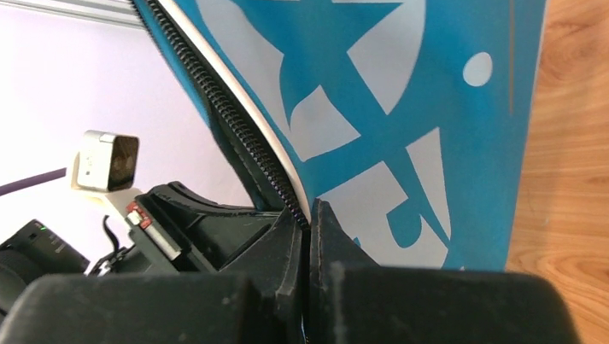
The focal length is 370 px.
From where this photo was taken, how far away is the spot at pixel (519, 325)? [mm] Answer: About 31 millimetres
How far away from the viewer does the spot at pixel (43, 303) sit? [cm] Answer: About 3.3 centimetres
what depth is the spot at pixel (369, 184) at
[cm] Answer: About 14.7 centimetres
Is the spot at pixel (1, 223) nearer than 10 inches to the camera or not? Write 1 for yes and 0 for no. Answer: 0
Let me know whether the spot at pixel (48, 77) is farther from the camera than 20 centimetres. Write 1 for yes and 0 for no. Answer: 1
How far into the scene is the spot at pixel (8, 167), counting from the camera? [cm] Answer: About 56.3 centimetres
